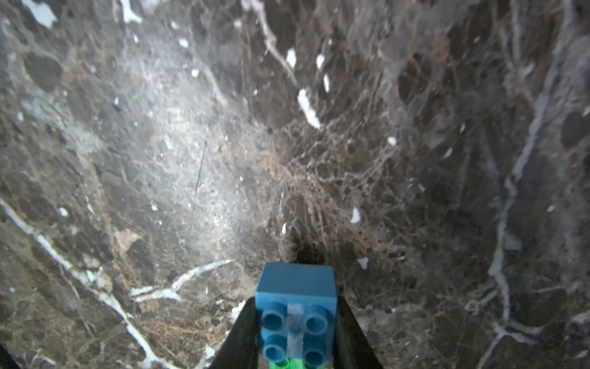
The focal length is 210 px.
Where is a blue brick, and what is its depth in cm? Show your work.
Position in the image: (296, 291)
Opposite edges: (257, 312), (334, 317)
Span in the image = √((334 − 257)² + (317 − 312)²) = 77 px
True span ≈ 3.1 cm
Depth = focal length × true span ÷ span in the image = 210 × 3.1 ÷ 77 = 8.5 cm
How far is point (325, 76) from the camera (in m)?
0.097
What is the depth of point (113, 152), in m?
0.108
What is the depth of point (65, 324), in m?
0.139
